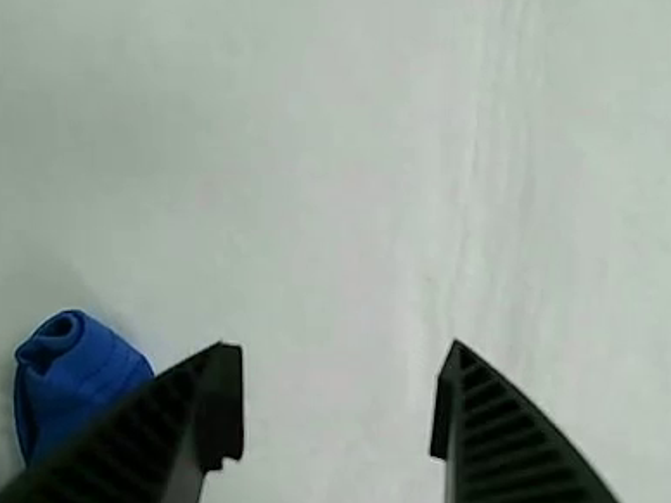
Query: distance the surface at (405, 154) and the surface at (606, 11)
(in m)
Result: Approximately 0.065 m.
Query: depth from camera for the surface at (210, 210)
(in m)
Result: Approximately 0.231 m.
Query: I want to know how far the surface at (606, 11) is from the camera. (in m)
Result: Approximately 0.220 m.
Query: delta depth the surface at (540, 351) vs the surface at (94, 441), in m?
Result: Approximately 0.121 m.
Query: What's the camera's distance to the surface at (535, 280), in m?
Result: Approximately 0.223 m.
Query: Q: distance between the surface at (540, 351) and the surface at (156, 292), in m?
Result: Approximately 0.113 m.
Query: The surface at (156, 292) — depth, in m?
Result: Approximately 0.233 m.
